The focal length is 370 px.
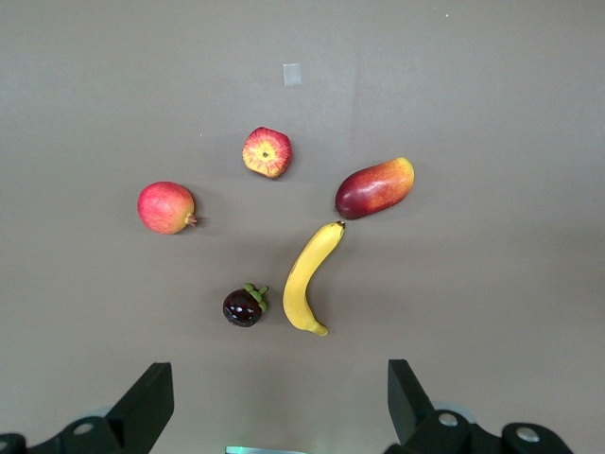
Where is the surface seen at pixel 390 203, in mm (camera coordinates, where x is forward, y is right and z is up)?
(511, 119, 38)

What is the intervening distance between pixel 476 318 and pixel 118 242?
59.4 cm

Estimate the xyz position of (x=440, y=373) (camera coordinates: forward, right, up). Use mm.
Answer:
(611, 227, -238)

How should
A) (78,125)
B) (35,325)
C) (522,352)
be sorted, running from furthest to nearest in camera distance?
(35,325) > (522,352) > (78,125)

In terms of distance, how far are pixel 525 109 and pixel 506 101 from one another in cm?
2.9

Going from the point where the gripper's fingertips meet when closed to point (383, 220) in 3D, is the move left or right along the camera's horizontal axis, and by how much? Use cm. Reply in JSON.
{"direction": "right", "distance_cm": 13.0}

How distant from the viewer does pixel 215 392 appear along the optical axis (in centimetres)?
64.3

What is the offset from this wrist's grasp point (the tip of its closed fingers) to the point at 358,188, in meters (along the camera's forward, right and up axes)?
(0.338, 0.083, 0.120)

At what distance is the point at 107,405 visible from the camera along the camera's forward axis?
66.1 cm

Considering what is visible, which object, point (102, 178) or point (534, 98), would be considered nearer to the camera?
point (534, 98)

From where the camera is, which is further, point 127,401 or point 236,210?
point 236,210

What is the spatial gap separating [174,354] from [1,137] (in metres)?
0.44

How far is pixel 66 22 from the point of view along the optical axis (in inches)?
20.78

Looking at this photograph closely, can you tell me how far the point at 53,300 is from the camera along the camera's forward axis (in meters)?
0.62

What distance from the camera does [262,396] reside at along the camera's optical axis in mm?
640

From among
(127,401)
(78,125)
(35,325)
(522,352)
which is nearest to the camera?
(127,401)

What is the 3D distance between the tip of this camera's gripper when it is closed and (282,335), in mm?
464

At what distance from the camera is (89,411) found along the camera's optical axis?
66.6 centimetres

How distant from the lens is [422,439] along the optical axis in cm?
9.6

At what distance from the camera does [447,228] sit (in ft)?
1.84

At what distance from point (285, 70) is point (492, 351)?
1.804ft

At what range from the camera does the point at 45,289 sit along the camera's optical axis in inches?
24.36

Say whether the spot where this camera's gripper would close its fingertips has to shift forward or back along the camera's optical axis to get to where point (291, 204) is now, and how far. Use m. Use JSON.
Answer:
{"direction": "forward", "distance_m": 0.403}

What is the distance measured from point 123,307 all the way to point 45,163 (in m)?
0.26

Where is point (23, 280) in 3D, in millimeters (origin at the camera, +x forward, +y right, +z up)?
(617, -480, -84)

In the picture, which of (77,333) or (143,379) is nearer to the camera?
(143,379)

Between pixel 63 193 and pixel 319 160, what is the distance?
413mm
